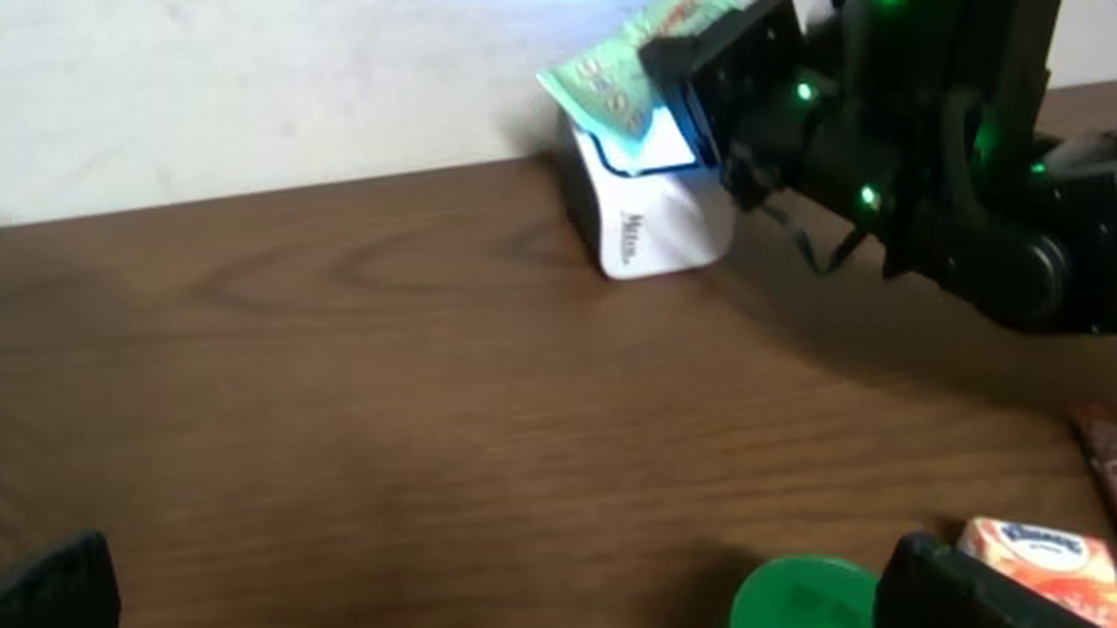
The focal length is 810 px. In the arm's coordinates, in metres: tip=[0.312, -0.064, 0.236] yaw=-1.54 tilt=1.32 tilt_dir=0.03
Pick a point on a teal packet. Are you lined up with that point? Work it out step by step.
Teal packet: at (599, 85)
Where the gripper would land if it went straight down: below the image
Offset right in the image ≈ 0.065 m
Offset up in the image ≈ 0.380 m
Image right, in the arm's axes = (cos(yaw), sin(yaw)) = (cos(-1.54), sin(-1.54)) = (0.031, -1.000)
Image up, in the arm's axes = (-sin(yaw), cos(yaw)) = (1.000, 0.031)
Move = offset right × image right + offset up × image up = 0.065 × (0.031, -1.000) + 0.380 × (1.000, 0.031) = (0.382, -0.053) m
New position = tip + move = (0.312, -0.064) + (0.382, -0.053) = (0.694, -0.117) m
Length of the move = √(0.382² + (-0.053)²) = 0.386 m
Lined up (within 0.02 m)? 0.386 ≥ 0.02, so no
